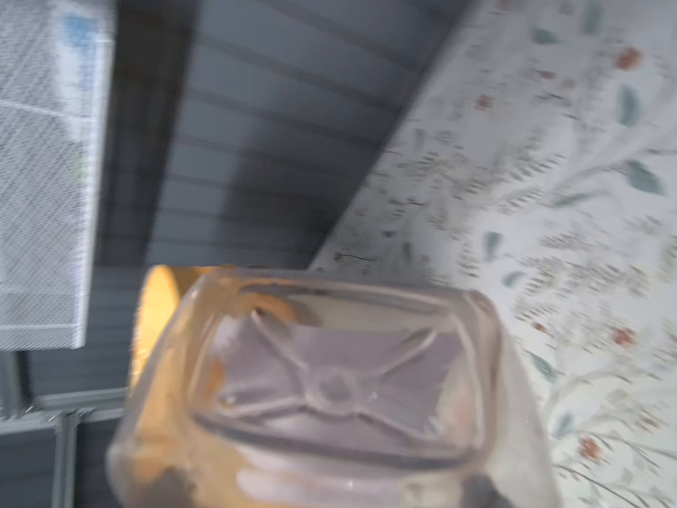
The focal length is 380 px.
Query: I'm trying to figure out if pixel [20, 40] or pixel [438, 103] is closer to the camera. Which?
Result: pixel [20, 40]
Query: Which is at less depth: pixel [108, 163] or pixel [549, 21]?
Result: pixel [549, 21]
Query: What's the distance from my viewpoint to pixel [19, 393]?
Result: 67.8 cm
